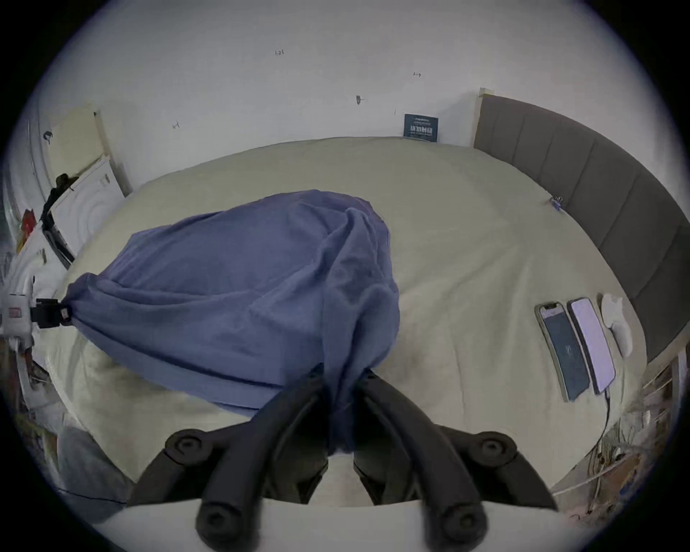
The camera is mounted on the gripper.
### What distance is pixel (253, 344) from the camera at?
6.9 inches

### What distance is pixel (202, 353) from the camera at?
6.5 inches

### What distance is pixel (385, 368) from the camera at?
6.9 inches

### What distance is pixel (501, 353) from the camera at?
6.6 inches

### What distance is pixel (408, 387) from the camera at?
6.3 inches

